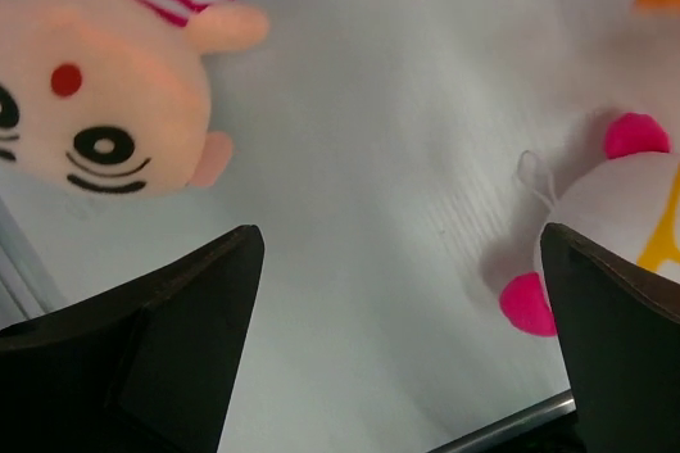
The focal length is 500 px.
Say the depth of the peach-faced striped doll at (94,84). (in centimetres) 20.5 cm
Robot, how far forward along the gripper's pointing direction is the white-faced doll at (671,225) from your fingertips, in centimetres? 5.6 cm
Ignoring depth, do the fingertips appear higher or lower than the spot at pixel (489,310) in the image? higher
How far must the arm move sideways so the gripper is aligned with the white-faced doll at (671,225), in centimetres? 13.1 cm right
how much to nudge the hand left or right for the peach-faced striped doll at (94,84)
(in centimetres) 12.7 cm left
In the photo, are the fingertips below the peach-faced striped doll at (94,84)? yes
